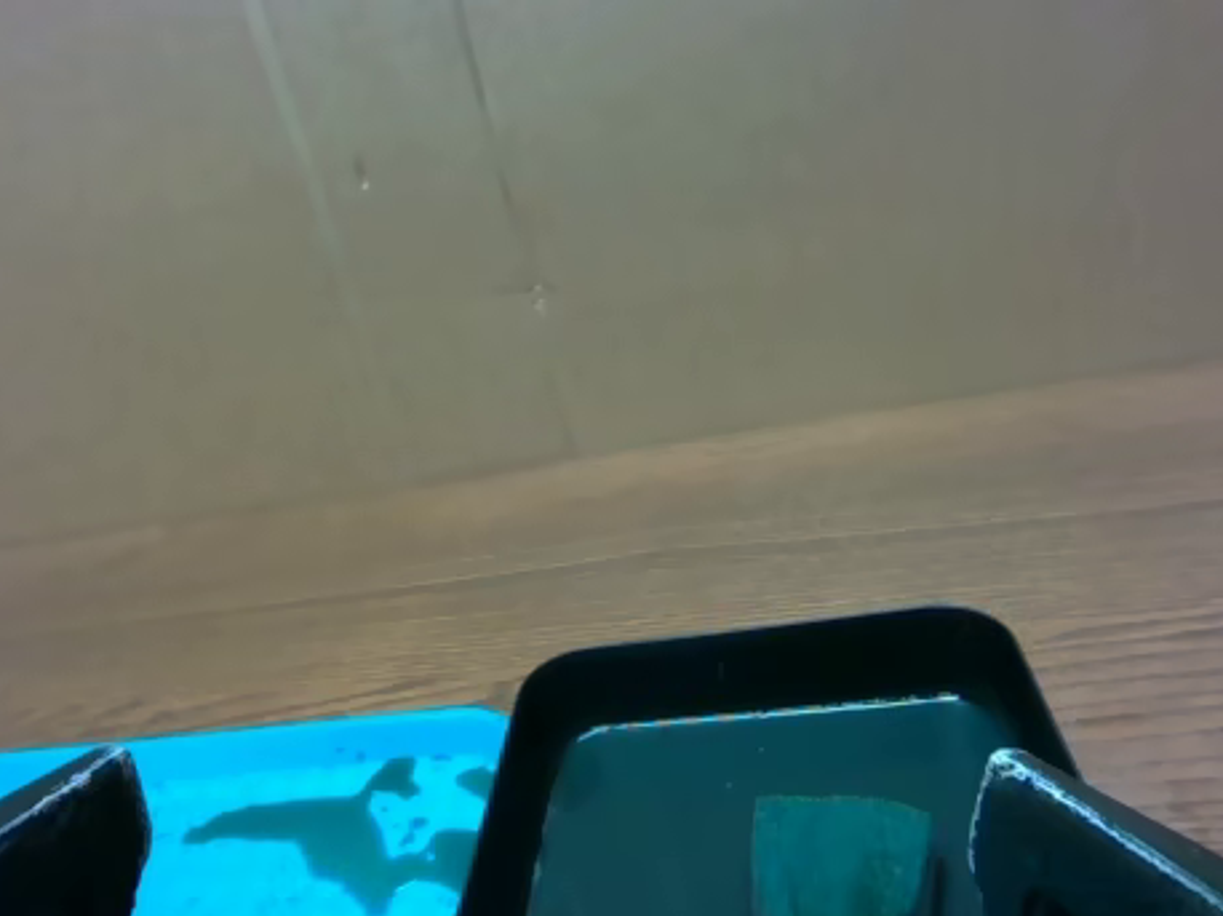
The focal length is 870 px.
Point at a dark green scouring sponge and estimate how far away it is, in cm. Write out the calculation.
Location: (845, 869)
Edge pixels: (754, 878), (933, 878)
Span in pixels = 933 - 754 = 179 px
Actual span ≈ 5.0 cm
Depth = focal length · actual span / span in pixels = 870 · 5.0 / 179 = 24.3 cm
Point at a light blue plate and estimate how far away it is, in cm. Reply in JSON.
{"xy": [316, 815], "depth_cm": 37.3}
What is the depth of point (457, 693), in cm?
43.5
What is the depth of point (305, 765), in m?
0.41
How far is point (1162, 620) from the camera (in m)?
0.35
